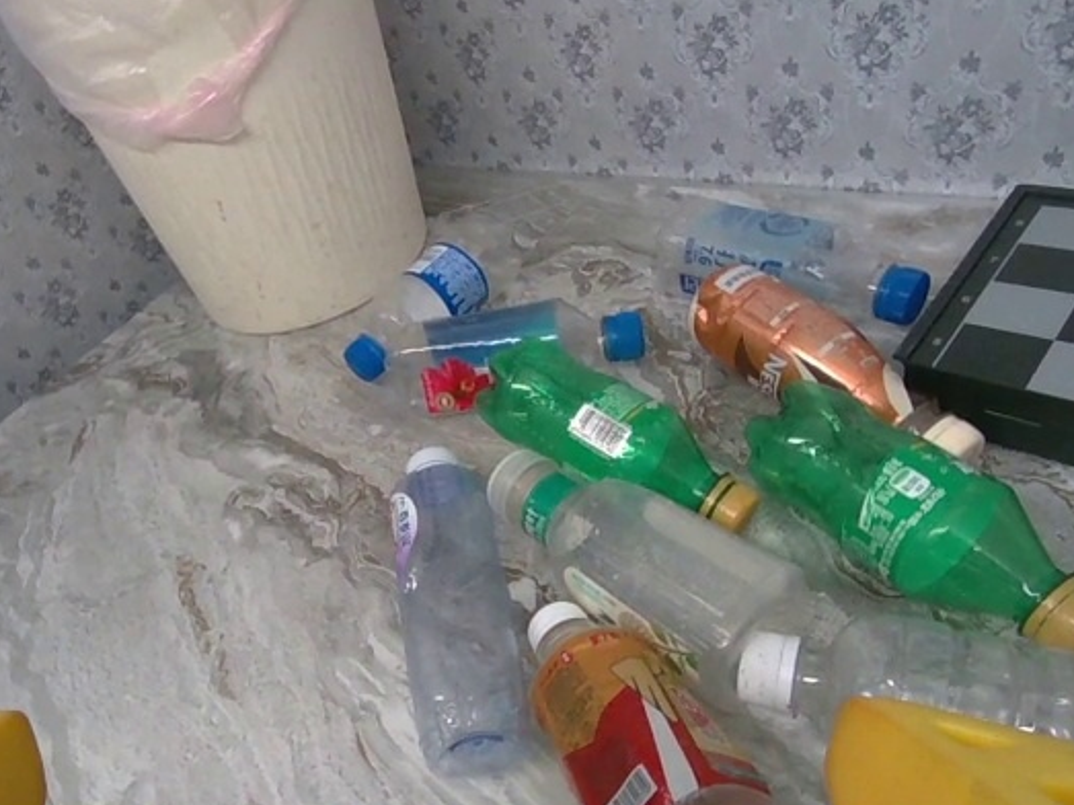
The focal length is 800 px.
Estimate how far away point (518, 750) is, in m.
0.34
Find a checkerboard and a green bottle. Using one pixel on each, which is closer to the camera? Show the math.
Checkerboard: pixel (994, 346), depth ~ 40.1 cm
Green bottle: pixel (941, 530), depth ~ 32.3 cm
Compare the depths: 32.3 < 40.1
Closer: green bottle
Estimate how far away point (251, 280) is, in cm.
64.3
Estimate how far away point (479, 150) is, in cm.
83.2
